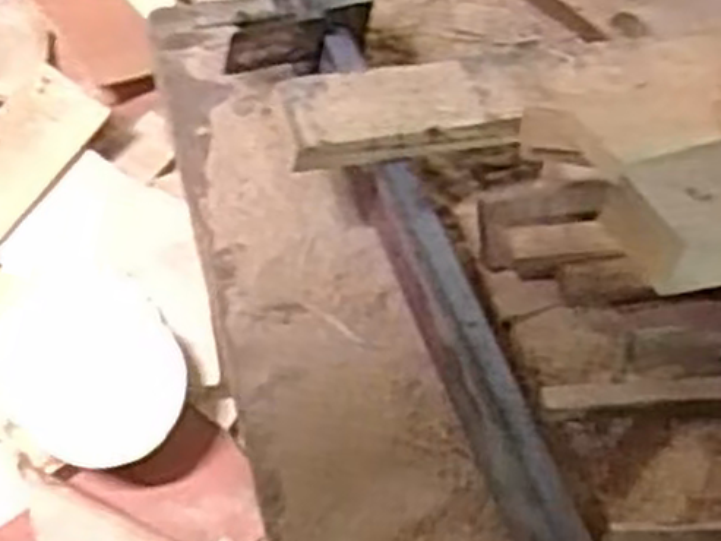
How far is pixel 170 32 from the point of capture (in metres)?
0.837

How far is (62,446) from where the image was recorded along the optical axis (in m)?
1.300

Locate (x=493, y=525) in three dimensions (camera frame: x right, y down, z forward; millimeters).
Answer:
(78, 150, 680)

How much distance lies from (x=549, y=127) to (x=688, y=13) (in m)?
0.223

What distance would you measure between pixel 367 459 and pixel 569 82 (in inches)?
10.54

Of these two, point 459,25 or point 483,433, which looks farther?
point 459,25

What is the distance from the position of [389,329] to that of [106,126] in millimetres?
832

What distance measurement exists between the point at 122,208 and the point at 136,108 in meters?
0.177

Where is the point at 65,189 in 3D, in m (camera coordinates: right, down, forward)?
(-0.377, -0.104, 1.426)

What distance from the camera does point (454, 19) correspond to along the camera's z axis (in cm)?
84.6

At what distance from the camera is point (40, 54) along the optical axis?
1525mm

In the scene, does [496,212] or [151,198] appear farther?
[151,198]

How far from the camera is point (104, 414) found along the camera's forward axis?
1306 millimetres

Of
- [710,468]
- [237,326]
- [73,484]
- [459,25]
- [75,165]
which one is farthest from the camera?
[75,165]

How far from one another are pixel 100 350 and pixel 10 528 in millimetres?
230

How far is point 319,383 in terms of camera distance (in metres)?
0.708

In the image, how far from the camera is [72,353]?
1.350 metres

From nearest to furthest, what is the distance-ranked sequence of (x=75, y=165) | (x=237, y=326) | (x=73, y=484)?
(x=237, y=326) < (x=73, y=484) < (x=75, y=165)

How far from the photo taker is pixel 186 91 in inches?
32.17

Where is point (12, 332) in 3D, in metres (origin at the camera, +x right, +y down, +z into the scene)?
(-0.431, 0.077, 1.382)

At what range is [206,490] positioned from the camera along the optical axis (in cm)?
131.6

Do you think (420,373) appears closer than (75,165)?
Yes

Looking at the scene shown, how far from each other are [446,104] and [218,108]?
18.0 cm
